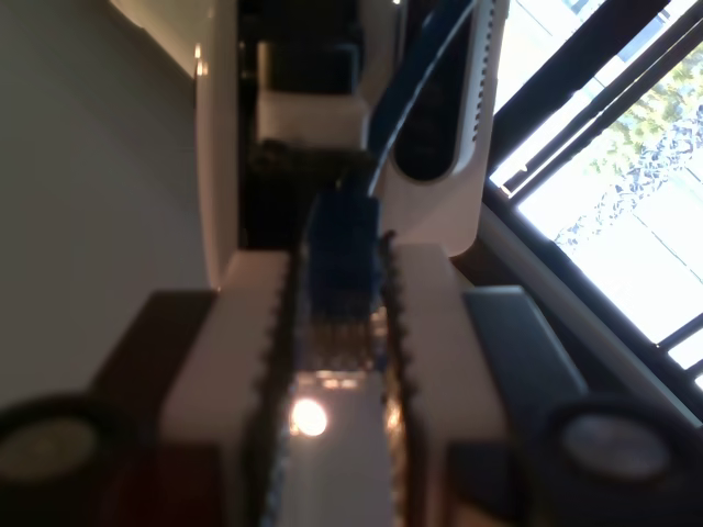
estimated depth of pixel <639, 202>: 280.8 cm
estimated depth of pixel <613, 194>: 280.4 cm
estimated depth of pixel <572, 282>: 276.4 cm
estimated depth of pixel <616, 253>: 283.0 cm
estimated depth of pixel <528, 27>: 277.7 cm
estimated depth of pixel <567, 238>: 286.5 cm
